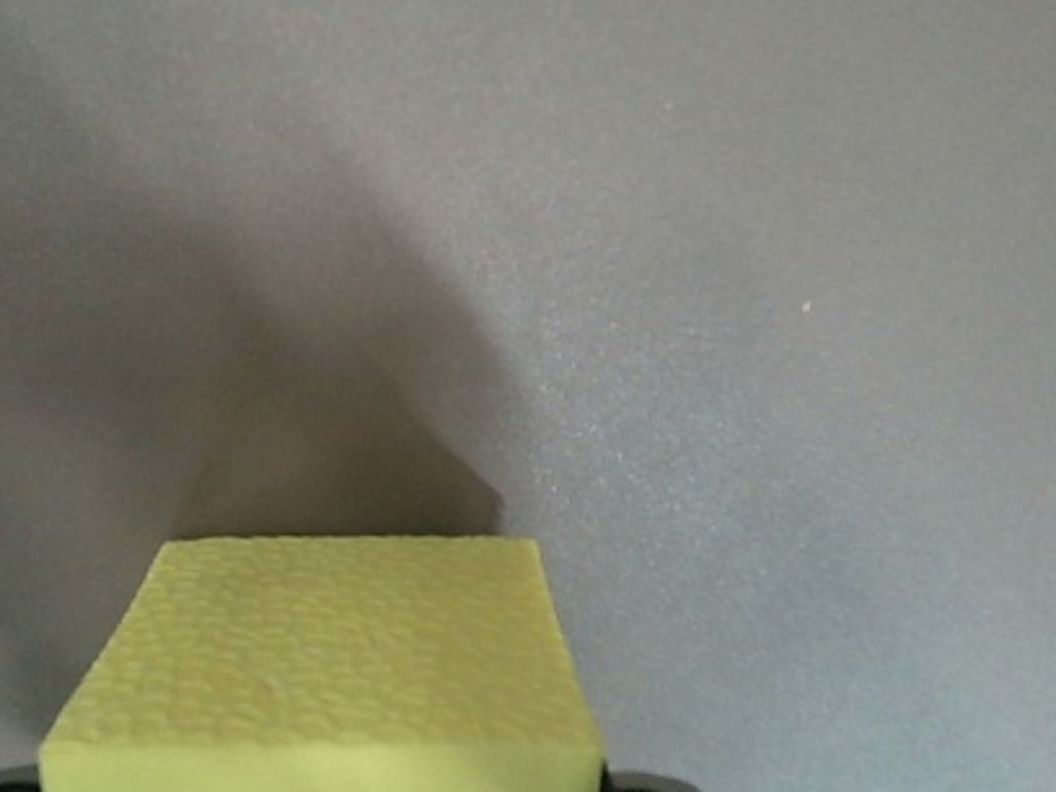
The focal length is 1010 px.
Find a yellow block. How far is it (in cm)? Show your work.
Position in the image: (324, 762)
Edges: (42, 760), (601, 760)
Span in pixels = 601 - 42 = 559 px
Actual span: about 6.0 cm
Distance = focal length * actual span / span in pixels = 1010 * 6.0 / 559 = 10.8 cm
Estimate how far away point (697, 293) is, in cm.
16.1
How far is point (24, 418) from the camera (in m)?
0.153
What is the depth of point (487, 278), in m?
0.156
